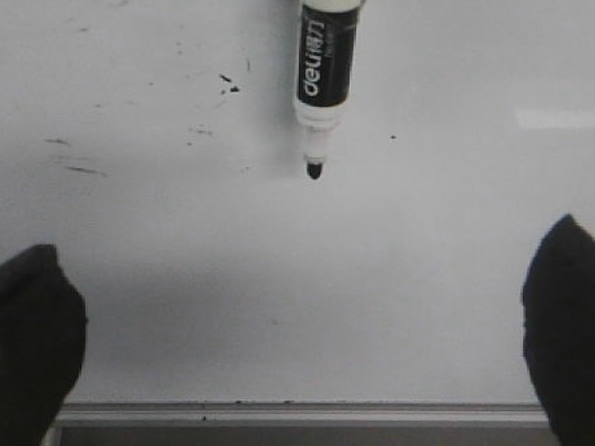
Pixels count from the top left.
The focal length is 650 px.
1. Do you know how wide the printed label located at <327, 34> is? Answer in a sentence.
The real width of the printed label located at <327, 34> is roughly 0.6 inches.
